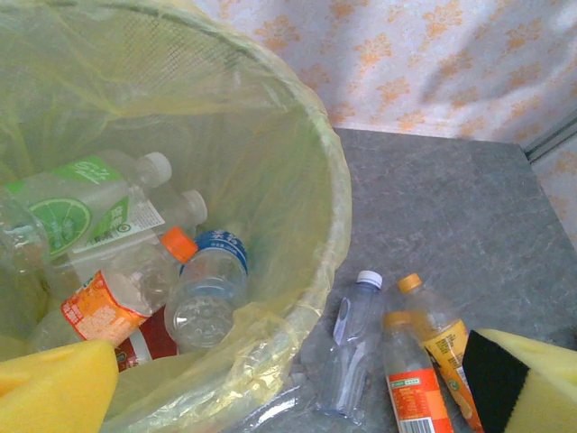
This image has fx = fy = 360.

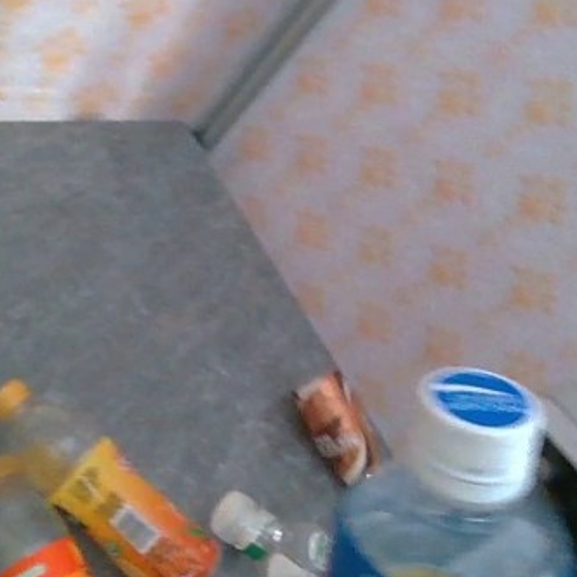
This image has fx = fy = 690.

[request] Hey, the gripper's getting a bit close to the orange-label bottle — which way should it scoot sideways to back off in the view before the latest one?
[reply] left
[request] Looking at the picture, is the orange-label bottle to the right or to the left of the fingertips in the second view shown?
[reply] left
